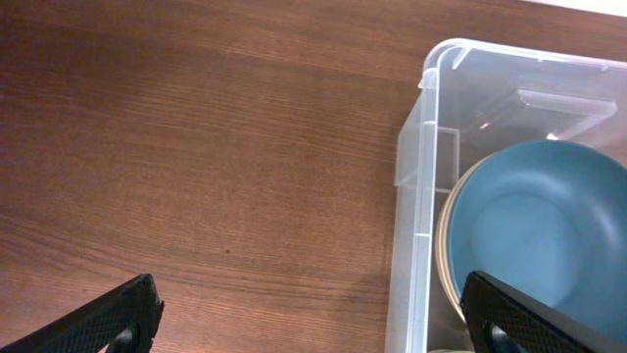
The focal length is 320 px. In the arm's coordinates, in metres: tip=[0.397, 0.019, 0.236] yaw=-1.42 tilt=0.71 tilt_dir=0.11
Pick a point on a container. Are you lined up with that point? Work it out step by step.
Container: pixel (507, 96)
Spot straight below the gripper: (303, 267)
Error right in the image ≈ 0.182 m
Error up in the image ≈ 0.153 m
Image right, in the arm's axes = (cos(yaw), sin(yaw)) = (cos(-1.42), sin(-1.42)) = (0.150, -0.989)
Image up, in the arm's axes = (-sin(yaw), cos(yaw)) = (0.989, 0.150)
Move = error right × image right + error up × image up = 0.182 × (0.150, -0.989) + 0.153 × (0.989, 0.150) = (0.179, -0.157) m
New position = tip + move = (0.397, 0.019) + (0.179, -0.157) = (0.576, -0.138) m
Length of the move = √(0.179² + (-0.157)²) = 0.238 m
Lined up (within 0.02 m)? 0.238 ≥ 0.02, so no
